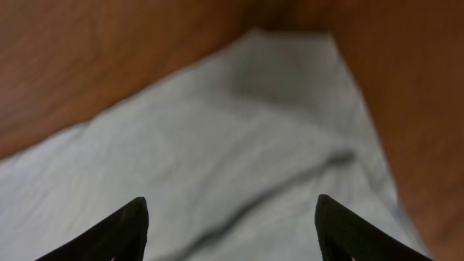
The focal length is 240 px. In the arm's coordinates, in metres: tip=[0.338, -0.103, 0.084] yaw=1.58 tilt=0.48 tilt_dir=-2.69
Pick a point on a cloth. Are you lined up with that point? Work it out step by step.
Cloth: pixel (239, 122)
Going straight down, the gripper lands at: (255, 174)
Offset right in the picture ≈ -0.013 m
Offset up in the picture ≈ 0.040 m
Picture right, in the arm's axes = (cos(yaw), sin(yaw)) = (cos(1.58), sin(1.58)) = (-0.009, 1.000)
Picture up, in the arm's axes = (-sin(yaw), cos(yaw)) = (-1.000, -0.009)
Move = offset right × picture right + offset up × picture up = -0.013 × (-0.009, 1.000) + 0.040 × (-1.000, -0.009) = (-0.040, -0.013) m
New position = tip + move = (0.338, -0.103) + (-0.040, -0.013) = (0.298, -0.116) m
Distance to move = √((-0.040)² + (-0.013)²) = 0.042 m
Lined up (within 0.02 m)? 0.042 ≥ 0.02, so no
